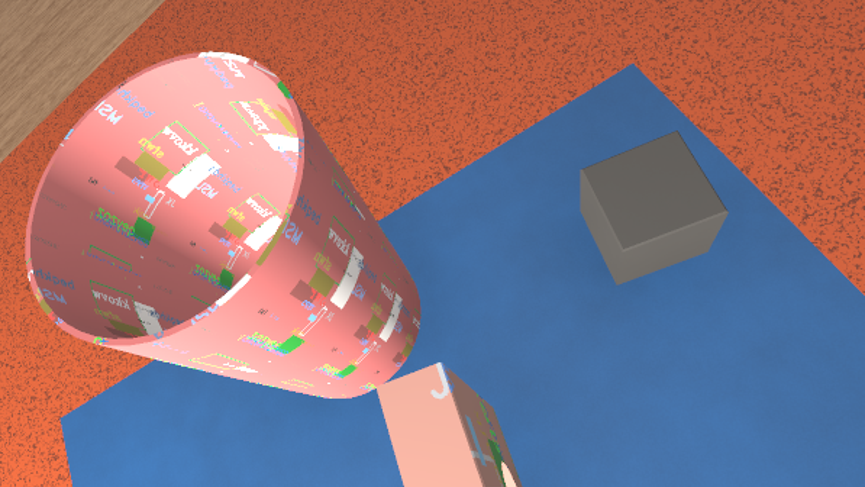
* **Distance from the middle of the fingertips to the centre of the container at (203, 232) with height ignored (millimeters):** 117
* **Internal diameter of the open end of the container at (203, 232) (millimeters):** 87
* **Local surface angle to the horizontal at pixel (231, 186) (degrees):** 88
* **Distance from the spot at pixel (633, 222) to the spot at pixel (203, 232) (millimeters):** 172
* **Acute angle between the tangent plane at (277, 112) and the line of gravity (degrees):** 2
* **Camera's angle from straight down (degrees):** 28
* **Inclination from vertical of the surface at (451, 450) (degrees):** 90
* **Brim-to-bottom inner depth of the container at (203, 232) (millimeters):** 131
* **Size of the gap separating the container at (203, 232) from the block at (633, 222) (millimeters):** 82
